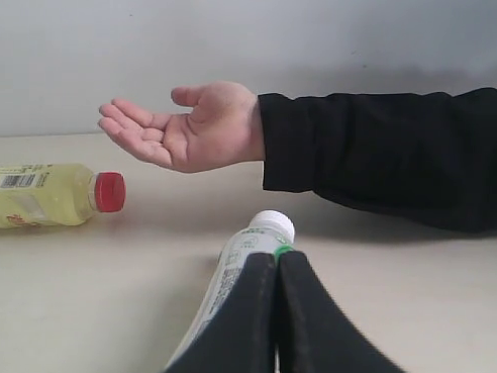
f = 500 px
If the wrist camera were aimed at the red cap @ x=111, y=185, which way should it pan to aim at the yellow bottle @ x=5, y=197, left or right?
Answer:
left
Imagine wiping the image blank with a sideways stroke beginning at the right border. Does the yellow bottle @ x=5, y=197 vanish ahead of the centre point?
Answer:
no
